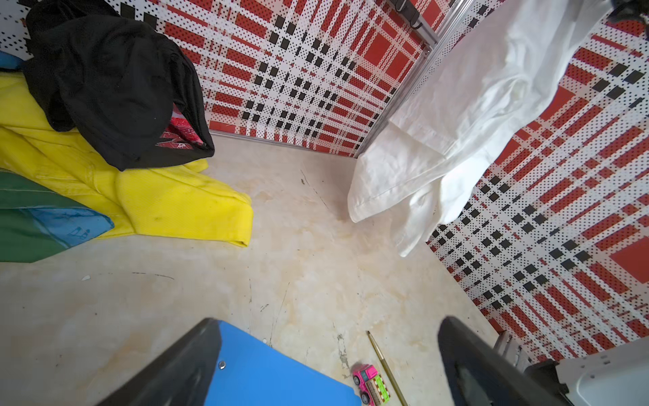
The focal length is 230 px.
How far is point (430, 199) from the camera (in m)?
0.430
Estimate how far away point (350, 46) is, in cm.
64.2
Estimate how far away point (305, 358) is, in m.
0.328
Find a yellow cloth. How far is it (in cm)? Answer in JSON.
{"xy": [167, 202], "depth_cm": 34.0}
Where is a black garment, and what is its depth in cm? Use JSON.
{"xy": [109, 75], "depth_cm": 27.9}
